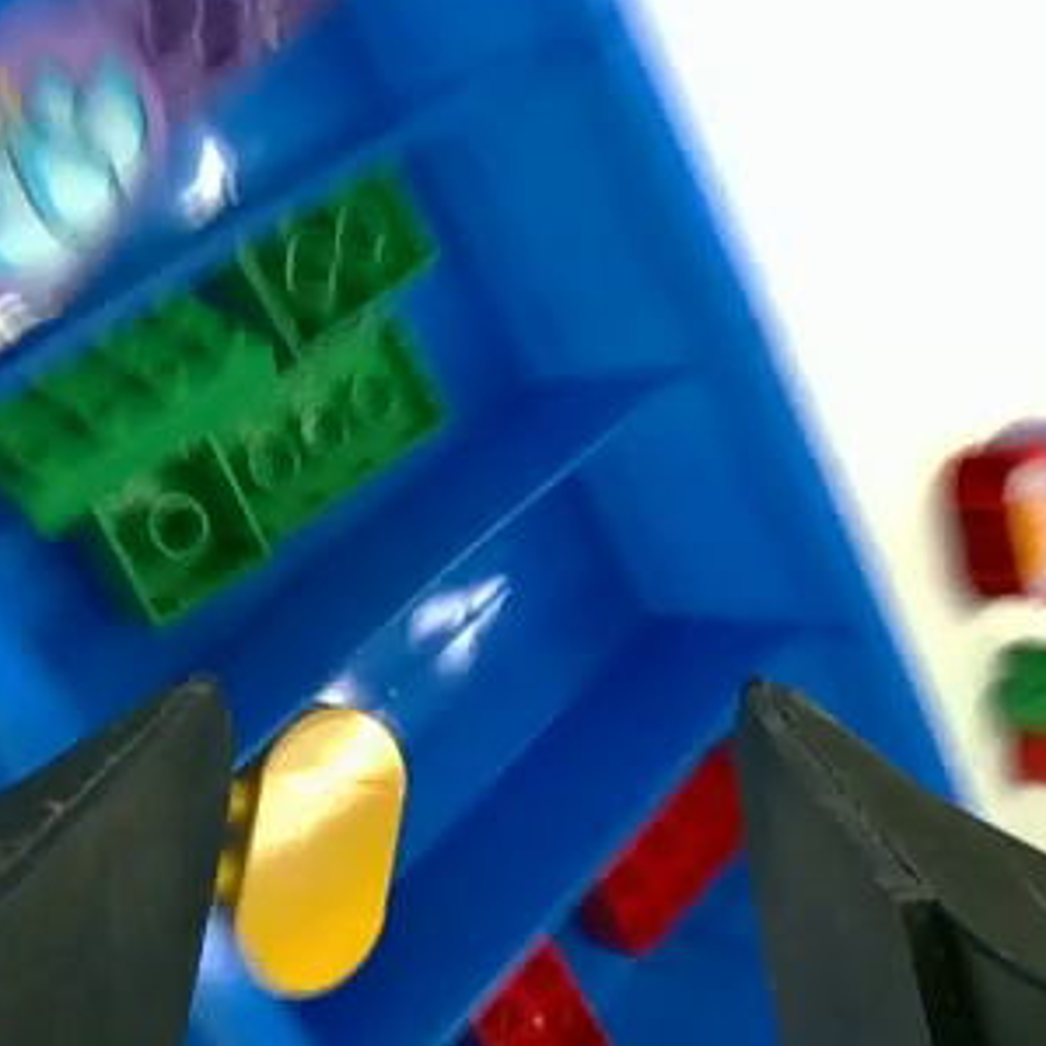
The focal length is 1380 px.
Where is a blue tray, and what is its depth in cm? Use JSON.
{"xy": [613, 543], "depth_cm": 40.7}
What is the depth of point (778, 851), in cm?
12.6
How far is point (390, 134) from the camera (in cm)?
30.3
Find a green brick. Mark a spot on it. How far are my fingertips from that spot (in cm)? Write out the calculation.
Where the fingertips would meet: at (474, 715), depth ≈ 14.9 cm
Green brick: at (180, 540), depth ≈ 30.1 cm
Forward = object depth - fingertip depth = 30.1 - 14.9 = 15.2 cm
Right of the fingertips ≈ -7.2 cm
Down from the fingertips ≈ -1.9 cm
Straight-line distance = √(forward² + right² + down²) = √(15.2² + (-7.2)² + (-1.9)²) = 16.9 cm
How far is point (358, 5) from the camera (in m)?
0.337
